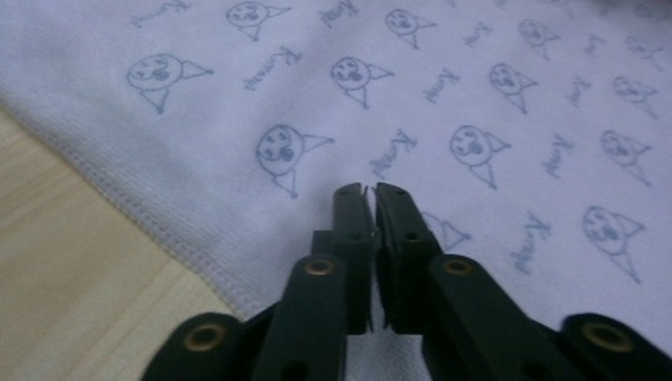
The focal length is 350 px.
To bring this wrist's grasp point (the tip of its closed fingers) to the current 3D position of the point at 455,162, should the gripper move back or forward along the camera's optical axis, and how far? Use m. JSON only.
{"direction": "forward", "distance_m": 0.033}

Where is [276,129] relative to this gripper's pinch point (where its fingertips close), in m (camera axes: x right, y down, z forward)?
(-0.030, -0.029, 0.007)

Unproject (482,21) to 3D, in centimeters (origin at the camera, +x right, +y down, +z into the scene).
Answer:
(8.7, -10.1, 20.4)

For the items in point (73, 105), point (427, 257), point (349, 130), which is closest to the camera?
point (427, 257)

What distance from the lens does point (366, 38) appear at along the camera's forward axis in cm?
17.2

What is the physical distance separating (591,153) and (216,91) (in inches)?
7.23

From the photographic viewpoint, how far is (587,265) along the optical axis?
0.435 feet

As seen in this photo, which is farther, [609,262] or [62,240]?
[609,262]

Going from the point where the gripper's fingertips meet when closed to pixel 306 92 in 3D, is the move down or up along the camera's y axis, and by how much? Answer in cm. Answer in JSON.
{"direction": "up", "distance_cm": 4.7}

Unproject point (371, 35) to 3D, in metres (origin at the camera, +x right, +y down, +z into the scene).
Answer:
(0.018, -0.079, 0.174)

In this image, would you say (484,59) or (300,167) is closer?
(300,167)

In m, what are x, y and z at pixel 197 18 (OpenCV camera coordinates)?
(-0.060, -0.075, 0.148)

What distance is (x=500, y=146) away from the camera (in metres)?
0.162

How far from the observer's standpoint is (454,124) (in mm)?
161

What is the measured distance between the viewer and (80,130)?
96 millimetres

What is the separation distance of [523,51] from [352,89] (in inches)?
4.70

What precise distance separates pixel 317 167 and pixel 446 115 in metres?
0.079

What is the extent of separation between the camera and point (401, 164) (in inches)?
5.37

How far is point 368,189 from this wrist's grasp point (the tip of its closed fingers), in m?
0.012

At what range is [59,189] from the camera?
0.106m

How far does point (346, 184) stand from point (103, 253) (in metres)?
0.074

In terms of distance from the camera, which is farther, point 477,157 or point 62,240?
point 477,157

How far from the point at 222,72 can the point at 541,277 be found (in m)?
0.139

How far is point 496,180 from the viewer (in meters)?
0.147

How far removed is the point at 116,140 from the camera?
0.323ft

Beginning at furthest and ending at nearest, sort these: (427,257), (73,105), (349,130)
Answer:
1. (349,130)
2. (73,105)
3. (427,257)

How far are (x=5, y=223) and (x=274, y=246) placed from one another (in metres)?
0.078
